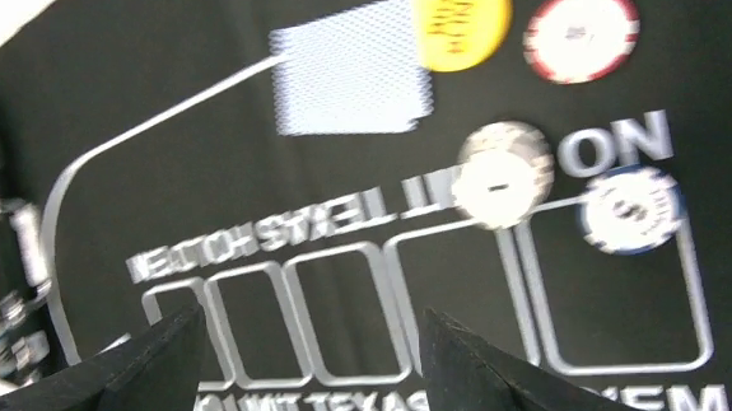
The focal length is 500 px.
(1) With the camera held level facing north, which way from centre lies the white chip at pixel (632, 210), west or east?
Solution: east
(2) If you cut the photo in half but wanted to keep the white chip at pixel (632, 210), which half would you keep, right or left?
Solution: right
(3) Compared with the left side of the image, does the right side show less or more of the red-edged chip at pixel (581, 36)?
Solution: more
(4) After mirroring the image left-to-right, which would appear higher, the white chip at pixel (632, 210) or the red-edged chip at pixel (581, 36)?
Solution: the red-edged chip
